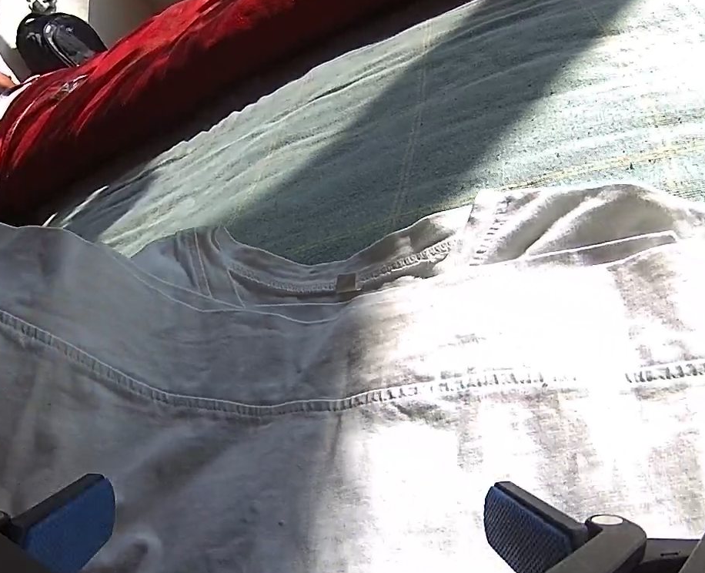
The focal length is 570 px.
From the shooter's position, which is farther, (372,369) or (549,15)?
(549,15)

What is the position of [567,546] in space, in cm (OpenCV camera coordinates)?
(3.9, 4.4, 8.8)

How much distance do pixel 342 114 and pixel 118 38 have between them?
2.209 metres

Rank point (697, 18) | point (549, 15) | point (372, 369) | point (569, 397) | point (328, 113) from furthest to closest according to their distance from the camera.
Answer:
point (328, 113), point (549, 15), point (697, 18), point (372, 369), point (569, 397)

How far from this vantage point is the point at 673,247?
200mm

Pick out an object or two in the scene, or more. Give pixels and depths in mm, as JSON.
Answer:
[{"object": "green bed cover", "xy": [592, 114], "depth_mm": 307}, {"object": "soft white cotton T-shirt", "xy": [322, 407], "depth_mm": 244}]

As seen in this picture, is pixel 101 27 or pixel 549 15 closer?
pixel 549 15

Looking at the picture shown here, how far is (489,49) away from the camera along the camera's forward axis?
0.434 m

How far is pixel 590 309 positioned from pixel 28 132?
115.9 centimetres

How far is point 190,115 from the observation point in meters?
0.795

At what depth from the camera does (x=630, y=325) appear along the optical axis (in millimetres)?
195

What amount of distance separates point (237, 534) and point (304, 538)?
0.034 meters

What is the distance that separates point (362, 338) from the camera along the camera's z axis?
10.29 inches

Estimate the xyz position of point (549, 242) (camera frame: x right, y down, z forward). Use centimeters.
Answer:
(8.7, -2.0, 24.3)

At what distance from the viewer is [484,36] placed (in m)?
0.456

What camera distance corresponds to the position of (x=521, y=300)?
8.99 inches

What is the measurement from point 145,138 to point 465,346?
765 mm

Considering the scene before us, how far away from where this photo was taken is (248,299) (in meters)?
0.339
